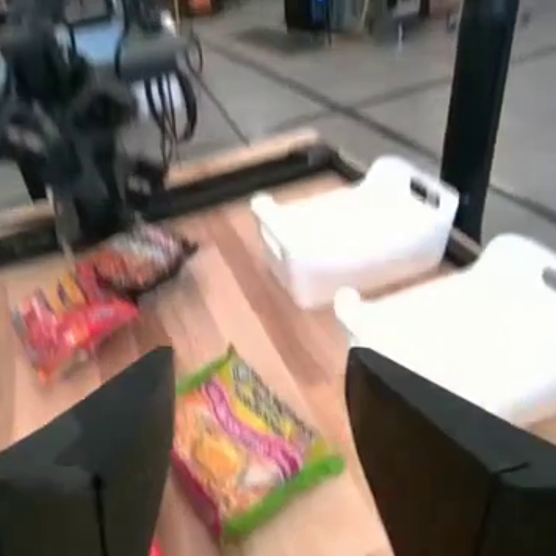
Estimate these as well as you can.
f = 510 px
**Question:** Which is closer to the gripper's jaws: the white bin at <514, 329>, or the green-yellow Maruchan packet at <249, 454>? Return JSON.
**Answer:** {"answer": "green-yellow Maruchan packet"}

